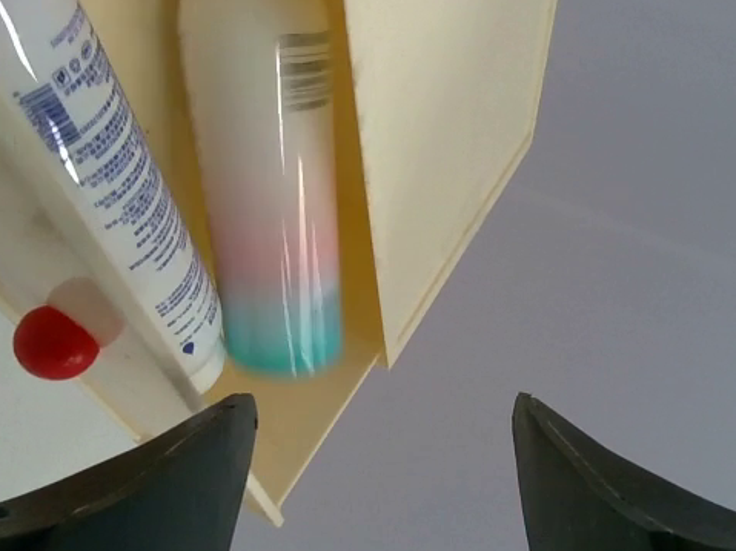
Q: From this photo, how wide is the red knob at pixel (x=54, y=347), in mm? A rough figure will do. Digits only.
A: 19
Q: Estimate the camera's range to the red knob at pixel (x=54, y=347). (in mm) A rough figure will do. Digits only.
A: 146
